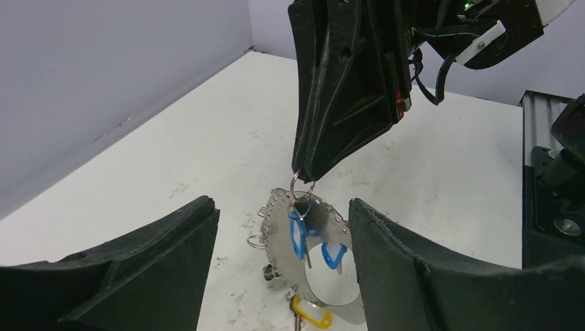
Prompt: Verify: width of the blue tag at (x=334, y=249) > 0.03 m? Reply YES or NO.
Response: NO

Prompt: Where along the depth axis is the blue tag at (x=334, y=249), counting from the camera?
Response: Approx. 0.204 m

